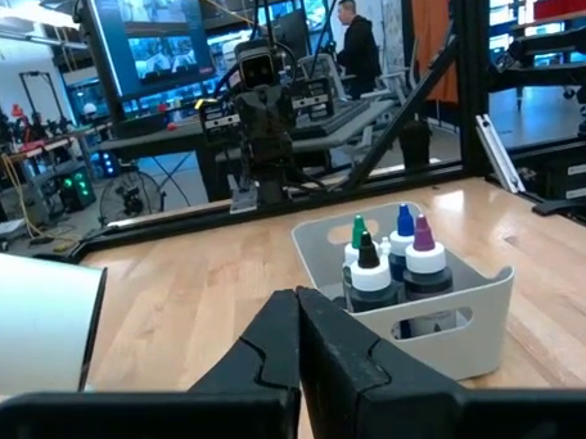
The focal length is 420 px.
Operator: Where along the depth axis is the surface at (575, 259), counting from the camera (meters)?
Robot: 0.464 meters
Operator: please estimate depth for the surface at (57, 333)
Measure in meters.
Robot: 0.272 meters
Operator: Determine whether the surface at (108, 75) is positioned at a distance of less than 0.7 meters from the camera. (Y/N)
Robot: N
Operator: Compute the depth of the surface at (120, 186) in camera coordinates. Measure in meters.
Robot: 3.322 meters
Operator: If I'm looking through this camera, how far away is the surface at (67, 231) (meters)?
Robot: 3.583 meters
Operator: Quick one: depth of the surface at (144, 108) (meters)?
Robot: 1.294 meters
